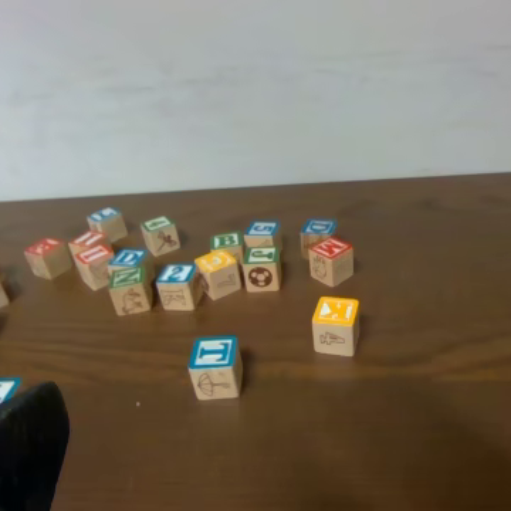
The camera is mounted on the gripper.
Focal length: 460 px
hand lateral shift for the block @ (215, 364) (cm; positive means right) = -5.1
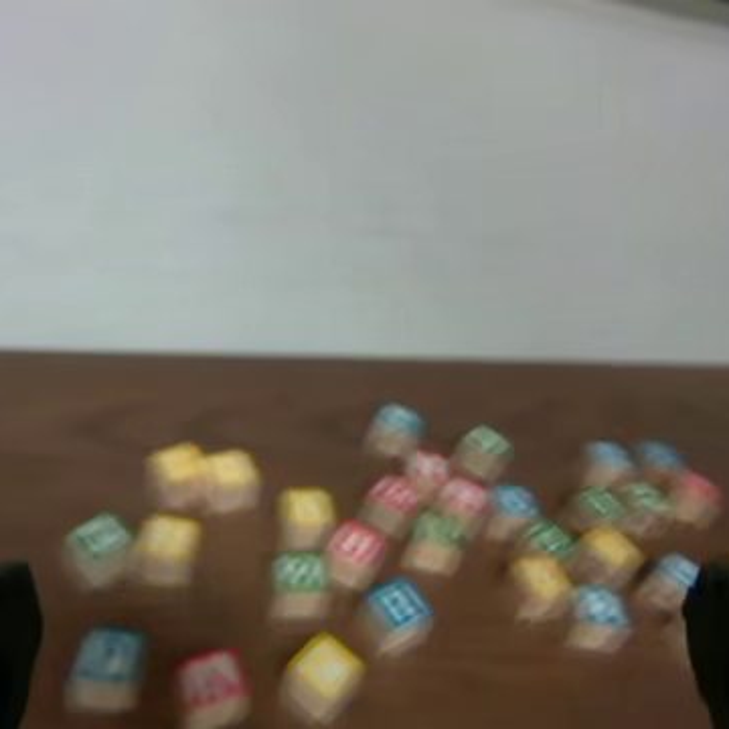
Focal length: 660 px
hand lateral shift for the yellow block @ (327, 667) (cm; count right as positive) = -1.7
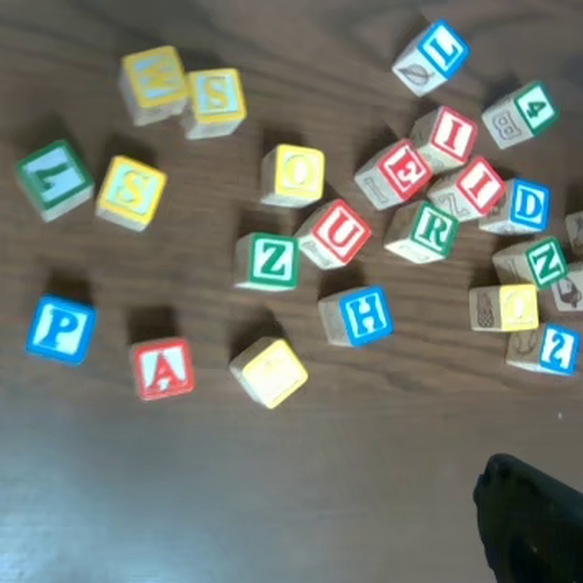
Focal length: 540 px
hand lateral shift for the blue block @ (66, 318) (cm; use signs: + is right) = -7.7
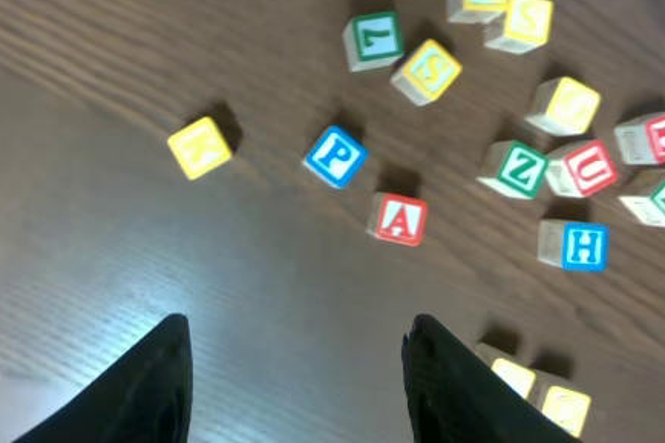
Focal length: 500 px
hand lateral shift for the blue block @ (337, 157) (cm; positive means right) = +2.8
